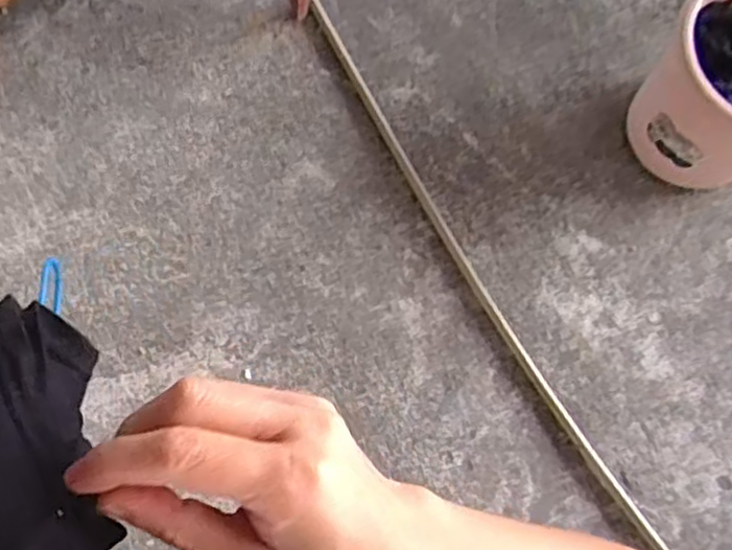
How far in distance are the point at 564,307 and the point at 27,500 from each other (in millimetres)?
1357

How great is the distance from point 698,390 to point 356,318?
0.659m

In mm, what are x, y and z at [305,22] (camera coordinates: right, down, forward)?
(-138, -525, 1574)

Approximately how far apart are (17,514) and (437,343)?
1238 mm

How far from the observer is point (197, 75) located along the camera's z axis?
1.531 metres

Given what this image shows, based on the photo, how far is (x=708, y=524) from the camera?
1350mm

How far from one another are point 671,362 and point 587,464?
263mm

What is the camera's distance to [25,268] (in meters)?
1.364

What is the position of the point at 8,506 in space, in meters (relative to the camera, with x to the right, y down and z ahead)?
(-0.111, 0.072, 0.205)

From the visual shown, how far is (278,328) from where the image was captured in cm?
138.2

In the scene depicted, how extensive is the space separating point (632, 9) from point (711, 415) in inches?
33.56

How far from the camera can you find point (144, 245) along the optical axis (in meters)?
1.405

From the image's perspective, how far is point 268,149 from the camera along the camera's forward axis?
151.3 cm

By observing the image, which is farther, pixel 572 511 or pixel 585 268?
pixel 585 268

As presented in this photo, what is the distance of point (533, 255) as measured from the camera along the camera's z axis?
150.1cm

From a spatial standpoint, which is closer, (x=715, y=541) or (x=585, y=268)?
(x=715, y=541)

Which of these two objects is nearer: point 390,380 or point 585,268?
point 390,380

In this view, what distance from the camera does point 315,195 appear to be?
1475 mm

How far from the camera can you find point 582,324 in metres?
1.466

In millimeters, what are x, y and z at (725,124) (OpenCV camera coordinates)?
(588, -242, 1332)

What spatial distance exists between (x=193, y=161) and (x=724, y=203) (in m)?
1.072
